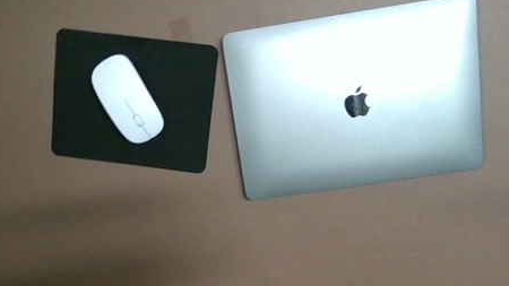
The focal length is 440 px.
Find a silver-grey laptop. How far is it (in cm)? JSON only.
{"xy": [363, 96], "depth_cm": 53.8}
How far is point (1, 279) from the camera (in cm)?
62.1
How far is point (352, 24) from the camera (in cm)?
52.2
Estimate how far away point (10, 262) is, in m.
0.615
